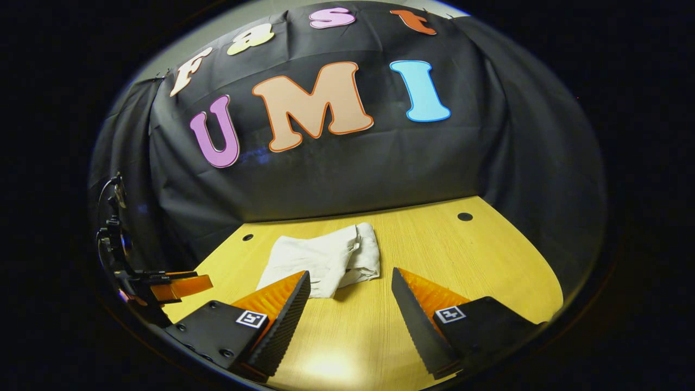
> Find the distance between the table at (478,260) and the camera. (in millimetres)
I'd estimate 313 millimetres.
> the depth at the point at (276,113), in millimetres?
487 millimetres from the camera.
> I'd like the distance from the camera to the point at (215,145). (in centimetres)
The depth is 53.8 centimetres.
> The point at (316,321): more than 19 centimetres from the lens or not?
Yep.
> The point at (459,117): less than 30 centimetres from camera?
Nope.
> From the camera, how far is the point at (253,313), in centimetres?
About 6.7 centimetres from the camera.
